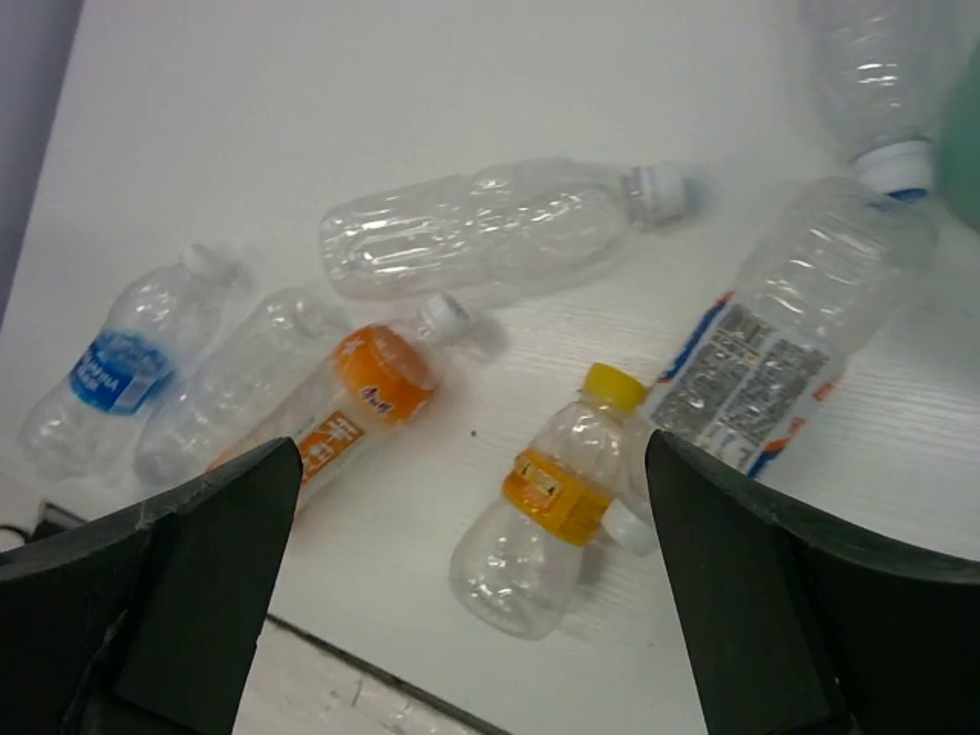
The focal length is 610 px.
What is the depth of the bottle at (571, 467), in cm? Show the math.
Actual span ≈ 15.2 cm
Edge pixels: (487, 623), (623, 374)
Span in the image = √((623 − 487)² + (623 − 374)²) = 284 px
Depth = focal length × actual span / span in the image = 610 × 15.2 / 284 = 32.6 cm
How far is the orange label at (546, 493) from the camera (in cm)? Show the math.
Actual span ≈ 5.4 cm
Edge pixels: (512, 471), (600, 528)
Span in the image = √((600 − 512)² + (528 − 471)²) = 105 px
Depth = focal length × actual span / span in the image = 610 × 5.4 / 105 = 31.4 cm
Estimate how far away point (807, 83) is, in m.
0.334
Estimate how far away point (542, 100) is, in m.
0.400
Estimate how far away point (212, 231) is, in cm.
50.7
